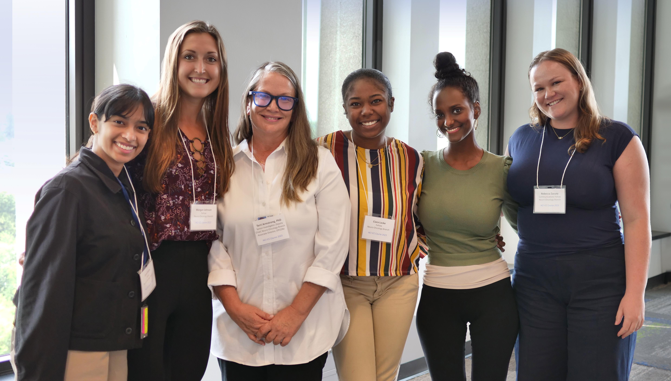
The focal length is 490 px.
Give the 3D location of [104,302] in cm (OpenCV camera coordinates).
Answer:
(-68, 33, 143)

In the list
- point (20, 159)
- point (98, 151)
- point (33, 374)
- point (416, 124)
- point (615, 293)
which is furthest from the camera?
point (416, 124)

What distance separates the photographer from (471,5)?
15.1 ft

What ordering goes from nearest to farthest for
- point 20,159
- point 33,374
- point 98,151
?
point 33,374, point 98,151, point 20,159

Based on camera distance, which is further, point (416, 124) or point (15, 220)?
point (416, 124)

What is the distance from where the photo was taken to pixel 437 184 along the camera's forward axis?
209cm

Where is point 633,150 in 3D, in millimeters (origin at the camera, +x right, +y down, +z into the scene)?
(1143, -152, 1861)

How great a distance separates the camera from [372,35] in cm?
372

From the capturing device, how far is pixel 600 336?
186cm

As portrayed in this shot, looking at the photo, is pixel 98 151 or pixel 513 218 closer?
pixel 98 151

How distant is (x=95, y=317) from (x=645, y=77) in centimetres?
711

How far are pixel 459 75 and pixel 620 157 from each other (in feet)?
2.37

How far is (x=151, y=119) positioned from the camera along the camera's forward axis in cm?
162

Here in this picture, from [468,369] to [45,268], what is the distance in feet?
9.49

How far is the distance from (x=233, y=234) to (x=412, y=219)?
748 millimetres

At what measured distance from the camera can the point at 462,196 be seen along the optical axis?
203 cm

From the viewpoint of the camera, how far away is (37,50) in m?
2.41

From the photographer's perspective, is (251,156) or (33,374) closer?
(33,374)

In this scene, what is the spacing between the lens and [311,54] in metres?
3.41

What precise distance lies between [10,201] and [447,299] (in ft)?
6.99

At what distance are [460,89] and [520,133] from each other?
1.14 feet

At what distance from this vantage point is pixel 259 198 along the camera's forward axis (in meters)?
1.73

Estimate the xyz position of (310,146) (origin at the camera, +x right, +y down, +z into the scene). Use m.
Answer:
(-0.09, -0.17, 1.83)
